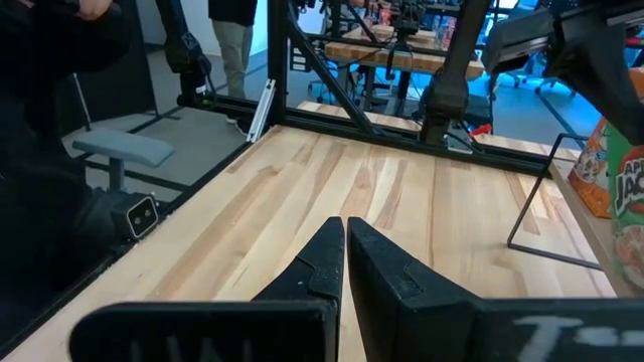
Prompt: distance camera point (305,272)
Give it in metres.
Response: It's 0.068 m away.

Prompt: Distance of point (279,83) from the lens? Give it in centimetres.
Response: Roughly 74.9 cm from the viewpoint.

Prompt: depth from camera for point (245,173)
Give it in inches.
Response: Estimated at 23.6 in.

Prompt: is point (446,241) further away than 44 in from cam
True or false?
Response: False

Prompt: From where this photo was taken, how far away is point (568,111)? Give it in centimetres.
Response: Depth: 351.8 cm.

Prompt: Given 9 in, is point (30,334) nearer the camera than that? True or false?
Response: False

